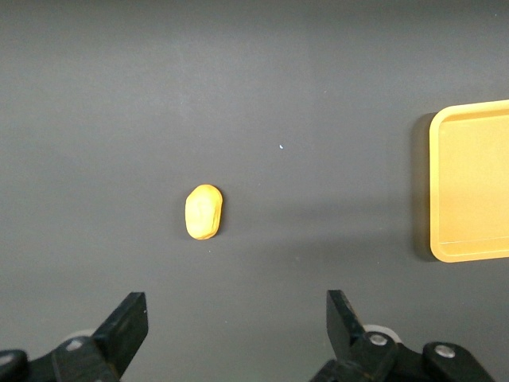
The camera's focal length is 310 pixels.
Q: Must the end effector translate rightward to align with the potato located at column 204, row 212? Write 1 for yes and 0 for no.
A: 0
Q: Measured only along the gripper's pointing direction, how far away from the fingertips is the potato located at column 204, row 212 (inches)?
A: 13.1
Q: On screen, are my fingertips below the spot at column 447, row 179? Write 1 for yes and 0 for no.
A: 1
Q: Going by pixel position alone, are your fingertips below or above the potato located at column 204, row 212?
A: below
